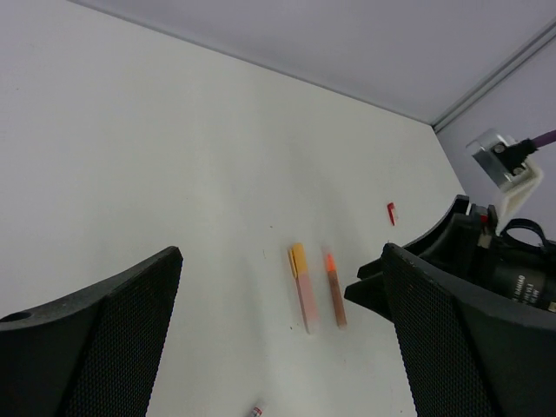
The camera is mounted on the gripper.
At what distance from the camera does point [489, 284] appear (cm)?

Roughly 24.3 cm from the viewpoint.

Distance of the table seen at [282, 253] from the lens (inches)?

That's 18.1 in.

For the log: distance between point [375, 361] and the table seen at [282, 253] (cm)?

Around 18.7 cm.

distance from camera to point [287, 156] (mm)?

Around 565 mm.

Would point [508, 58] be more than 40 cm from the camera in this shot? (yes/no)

yes

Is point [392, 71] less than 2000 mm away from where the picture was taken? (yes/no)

yes

